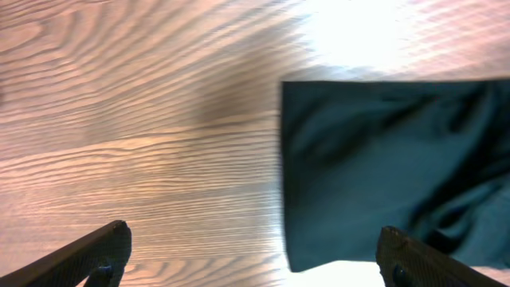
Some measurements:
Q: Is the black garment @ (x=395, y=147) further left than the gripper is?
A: no
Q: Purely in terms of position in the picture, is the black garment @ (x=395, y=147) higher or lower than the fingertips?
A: higher
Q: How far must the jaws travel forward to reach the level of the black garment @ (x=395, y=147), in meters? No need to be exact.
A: 0.11 m
